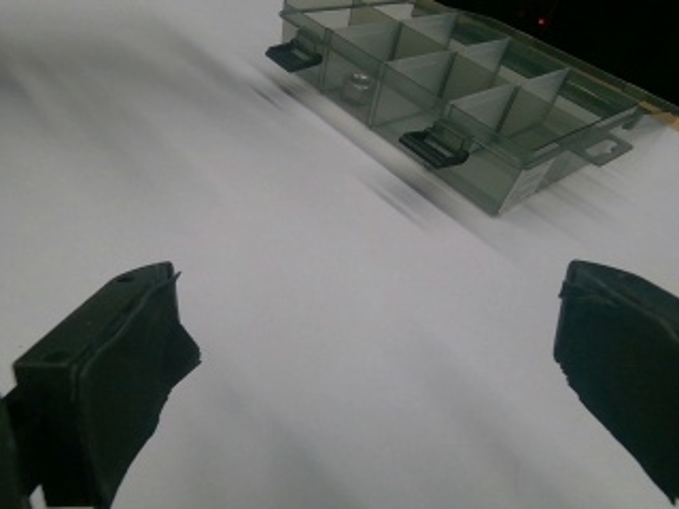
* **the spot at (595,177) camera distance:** 29.7 centimetres
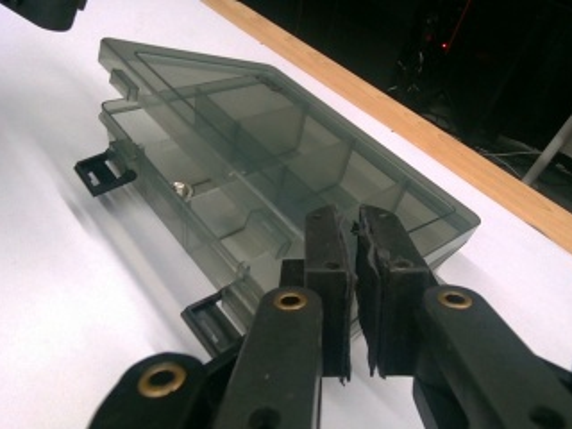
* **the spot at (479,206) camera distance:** 30.8 centimetres
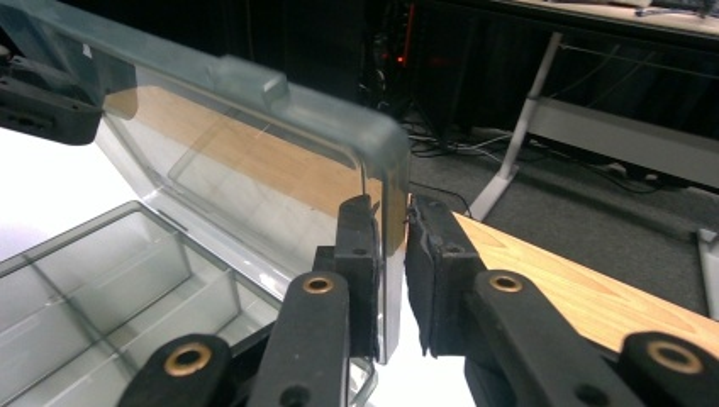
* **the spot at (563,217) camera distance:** 144.2 centimetres
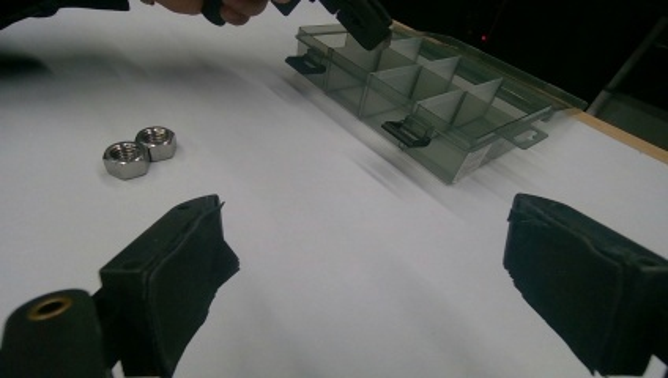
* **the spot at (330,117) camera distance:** 28.6 centimetres
